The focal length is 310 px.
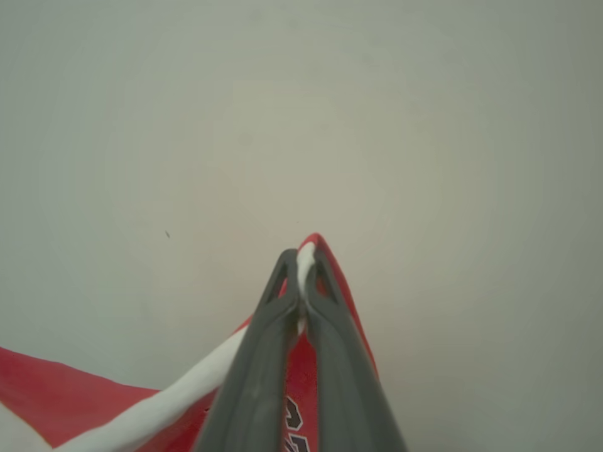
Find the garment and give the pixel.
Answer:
(68, 402)

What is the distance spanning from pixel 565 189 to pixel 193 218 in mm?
431

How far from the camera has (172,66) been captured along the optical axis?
1.255 feet

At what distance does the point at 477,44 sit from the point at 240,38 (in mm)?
258

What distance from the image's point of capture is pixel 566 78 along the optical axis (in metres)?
0.275

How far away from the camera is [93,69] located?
1.301 ft

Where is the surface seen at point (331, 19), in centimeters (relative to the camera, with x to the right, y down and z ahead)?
(3.2, -22.4, 32.7)

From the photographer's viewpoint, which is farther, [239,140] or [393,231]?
[239,140]

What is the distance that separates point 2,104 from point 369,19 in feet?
1.669

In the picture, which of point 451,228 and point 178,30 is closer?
point 451,228

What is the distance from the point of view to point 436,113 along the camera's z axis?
12.30 inches

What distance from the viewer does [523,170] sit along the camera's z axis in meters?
0.295

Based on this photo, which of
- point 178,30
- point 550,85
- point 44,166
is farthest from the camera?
point 44,166

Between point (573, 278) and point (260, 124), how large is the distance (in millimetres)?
383

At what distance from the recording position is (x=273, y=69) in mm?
353

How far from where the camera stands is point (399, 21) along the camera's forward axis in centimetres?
30.8

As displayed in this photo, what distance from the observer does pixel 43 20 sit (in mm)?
401

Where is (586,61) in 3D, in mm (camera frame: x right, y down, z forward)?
(269, -156, 267)
